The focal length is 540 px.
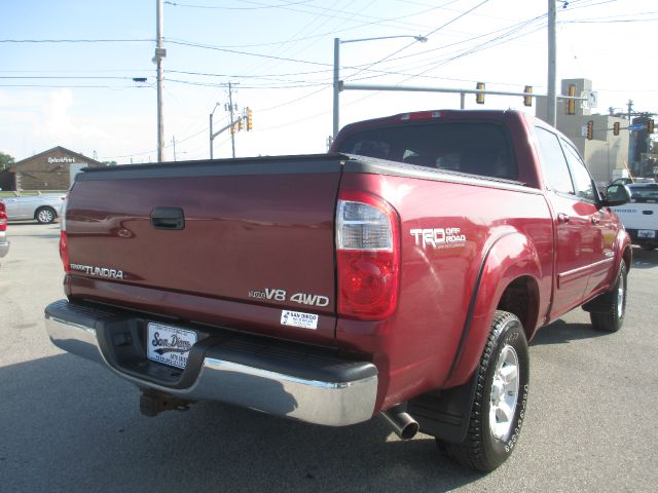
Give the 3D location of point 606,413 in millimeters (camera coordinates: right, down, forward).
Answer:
(1924, 1160, 3768)

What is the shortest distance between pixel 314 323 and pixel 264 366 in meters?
0.27

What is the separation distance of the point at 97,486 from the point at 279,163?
1926mm

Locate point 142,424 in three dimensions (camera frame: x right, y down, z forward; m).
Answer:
(-1.21, 1.16, 3.53)

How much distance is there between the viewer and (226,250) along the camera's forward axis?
2482 mm

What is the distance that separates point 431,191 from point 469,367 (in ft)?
2.90

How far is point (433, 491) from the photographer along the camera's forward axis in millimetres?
2770

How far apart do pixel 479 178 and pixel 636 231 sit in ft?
36.9

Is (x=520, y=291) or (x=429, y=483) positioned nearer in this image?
(x=429, y=483)

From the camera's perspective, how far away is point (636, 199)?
1246cm

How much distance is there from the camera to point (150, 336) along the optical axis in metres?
2.81

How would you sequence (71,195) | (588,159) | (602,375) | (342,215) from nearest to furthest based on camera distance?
(342,215) < (71,195) < (602,375) < (588,159)

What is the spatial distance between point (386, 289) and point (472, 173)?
6.76 ft

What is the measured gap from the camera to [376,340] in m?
2.15

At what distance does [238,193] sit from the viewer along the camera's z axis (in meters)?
2.46

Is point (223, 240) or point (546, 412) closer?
point (223, 240)

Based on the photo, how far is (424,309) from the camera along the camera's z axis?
2.31 metres

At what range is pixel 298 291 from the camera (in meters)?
2.27

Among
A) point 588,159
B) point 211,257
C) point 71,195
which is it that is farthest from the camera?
point 588,159

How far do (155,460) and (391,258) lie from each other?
1943 mm

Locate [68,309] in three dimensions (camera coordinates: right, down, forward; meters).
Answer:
(-1.47, 0.36, 3.05)

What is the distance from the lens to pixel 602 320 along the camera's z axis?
232 inches
